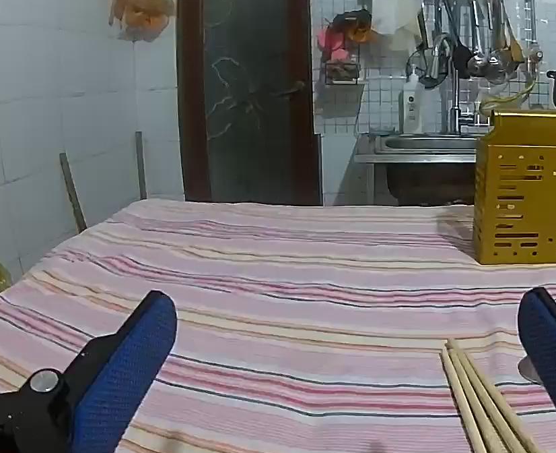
the surface at (454, 79) depth from viewpoint = 1.44 meters
nearest pick (the surface at (246, 123), the surface at (440, 32)) = the surface at (440, 32)
estimated 3D distance, the surface at (443, 32) to the surface at (344, 372) = 1.56 meters
